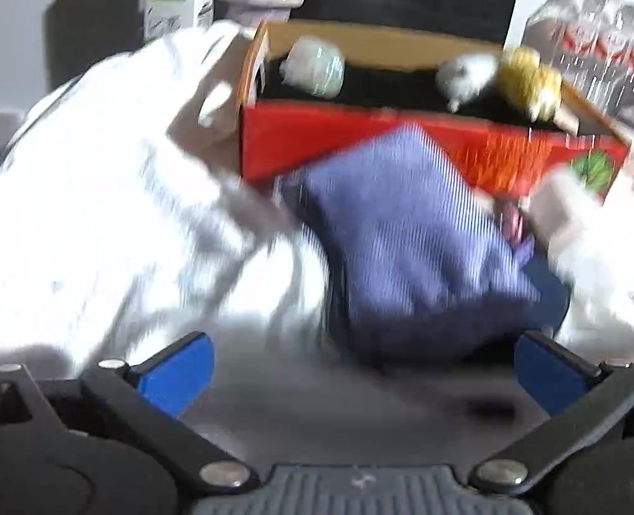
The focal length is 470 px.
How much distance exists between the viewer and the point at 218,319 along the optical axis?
22.7 cm

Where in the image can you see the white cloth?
(85, 225)

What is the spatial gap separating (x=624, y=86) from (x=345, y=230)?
679mm

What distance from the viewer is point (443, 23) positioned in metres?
0.555

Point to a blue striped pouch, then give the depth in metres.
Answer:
(421, 244), 0.249 metres

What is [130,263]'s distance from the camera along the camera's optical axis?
27.4 cm

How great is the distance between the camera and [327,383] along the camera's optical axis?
224 mm

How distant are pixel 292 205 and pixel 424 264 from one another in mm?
85

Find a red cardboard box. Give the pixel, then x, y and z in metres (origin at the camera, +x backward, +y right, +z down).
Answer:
(482, 159), at (-0.340, 0.125, -0.074)

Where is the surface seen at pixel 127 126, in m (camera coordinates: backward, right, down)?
(-0.363, -0.160, -0.105)

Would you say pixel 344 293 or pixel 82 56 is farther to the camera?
pixel 82 56

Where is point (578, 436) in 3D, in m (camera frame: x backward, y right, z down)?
(-0.065, 0.041, 0.030)

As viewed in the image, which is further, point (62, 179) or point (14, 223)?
point (62, 179)

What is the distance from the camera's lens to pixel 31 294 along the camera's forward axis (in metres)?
0.243

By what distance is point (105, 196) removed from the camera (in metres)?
0.333

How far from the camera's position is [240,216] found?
0.324 m

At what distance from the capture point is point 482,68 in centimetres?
45.0

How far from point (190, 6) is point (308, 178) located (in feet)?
1.223

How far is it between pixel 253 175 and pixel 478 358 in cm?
20.5
